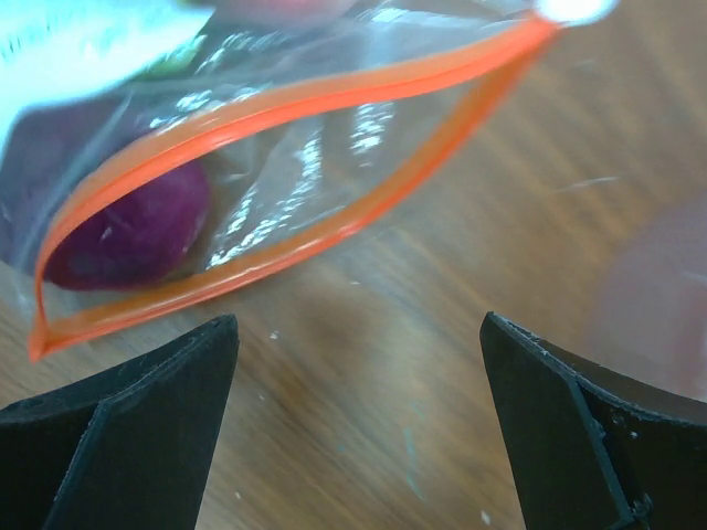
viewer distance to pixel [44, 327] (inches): 7
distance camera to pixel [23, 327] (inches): 7
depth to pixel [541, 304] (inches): 9
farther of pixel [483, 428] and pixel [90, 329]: pixel [483, 428]
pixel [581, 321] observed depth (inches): 10
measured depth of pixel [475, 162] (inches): 9
